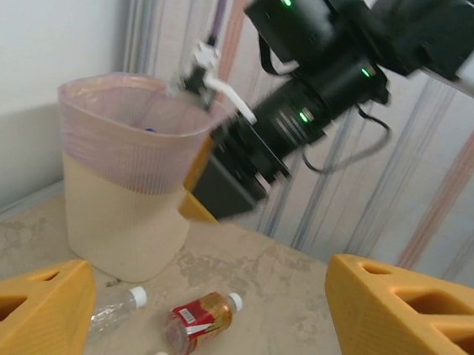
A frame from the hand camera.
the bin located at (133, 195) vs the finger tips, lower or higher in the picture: higher
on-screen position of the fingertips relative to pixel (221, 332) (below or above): above
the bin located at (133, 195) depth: 18.9 inches
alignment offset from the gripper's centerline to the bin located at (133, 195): left: 4.2 inches; down: 7.8 inches
